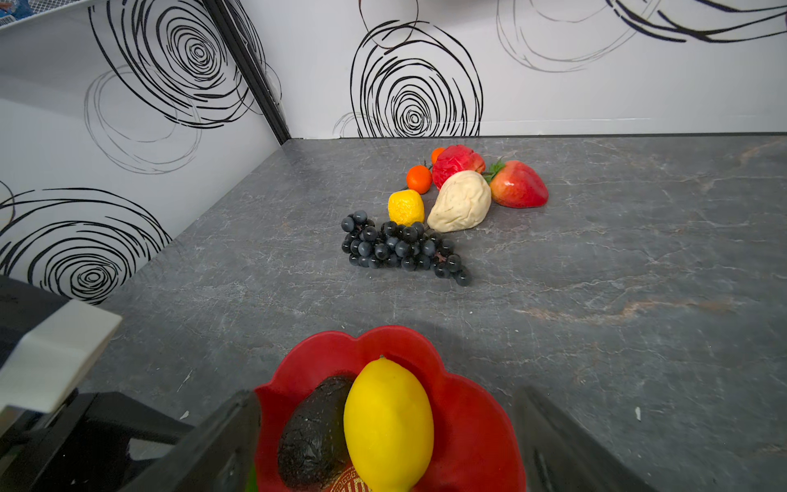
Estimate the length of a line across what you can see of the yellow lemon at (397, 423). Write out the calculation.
Actual span ≈ 6.9 cm
Endpoints: (343, 423), (433, 423)
Span in the image = 433 - 343 = 90 px
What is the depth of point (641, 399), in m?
0.216
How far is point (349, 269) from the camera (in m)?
0.394
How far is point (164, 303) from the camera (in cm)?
45.9
